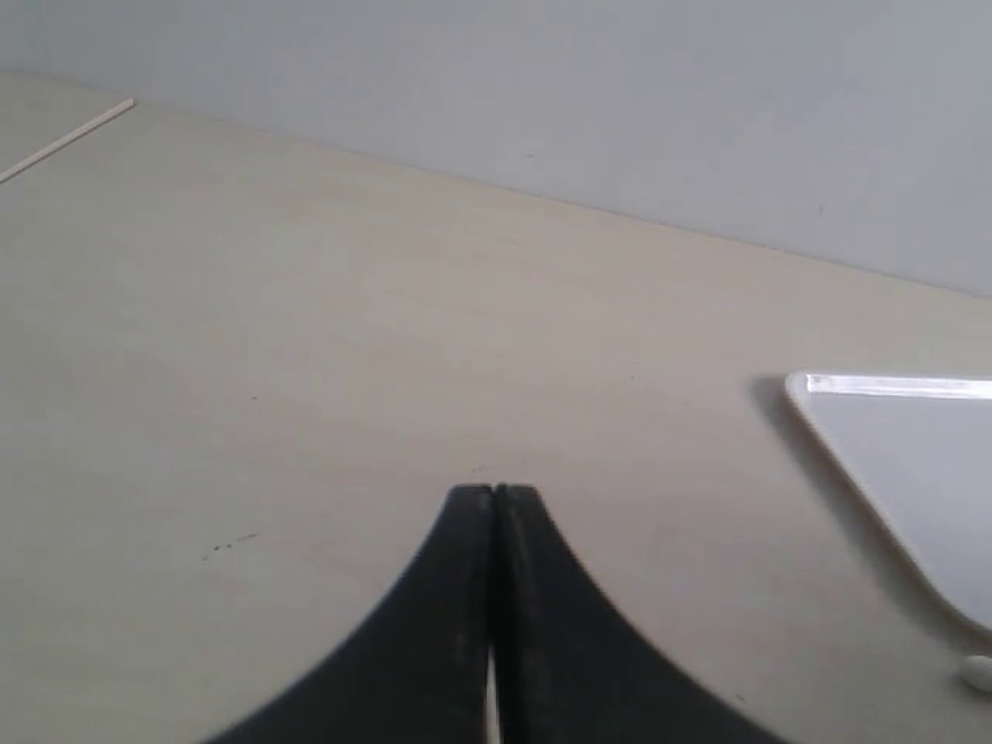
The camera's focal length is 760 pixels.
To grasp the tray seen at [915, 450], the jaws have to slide right.
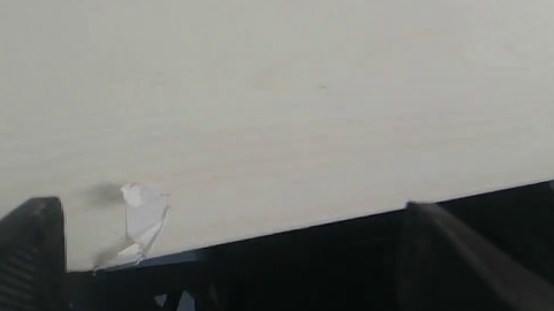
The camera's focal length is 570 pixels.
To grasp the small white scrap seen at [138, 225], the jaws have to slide left.
